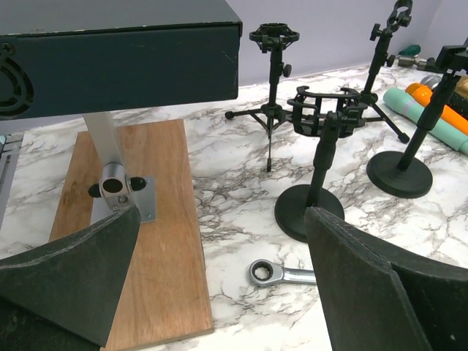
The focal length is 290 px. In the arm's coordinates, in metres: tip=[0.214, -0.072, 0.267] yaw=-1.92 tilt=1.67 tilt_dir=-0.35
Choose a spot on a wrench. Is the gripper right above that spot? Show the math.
Wrench: pixel (278, 274)
Where the gripper would land: below the picture
Offset right in the picture: about 0.063 m
Offset up in the picture: about 0.091 m
Picture right, in the arm's axes = (cos(yaw), sin(yaw)) = (cos(-1.92), sin(-1.92)) = (-0.342, -0.940)
Picture up, in the arm's axes = (-sin(yaw), cos(yaw)) = (0.940, -0.342)
Move = offset right * picture right + offset up * picture up = 0.063 * (-0.342, -0.940) + 0.091 * (0.940, -0.342) = (0.064, -0.090) m
New position = tip + move = (0.214, -0.072) + (0.064, -0.090) = (0.278, -0.162) m
Distance to move = sqrt(0.064^2 + (-0.090)^2) = 0.110 m
Lined up (within 0.02 m)? 0.110 >= 0.02, so no
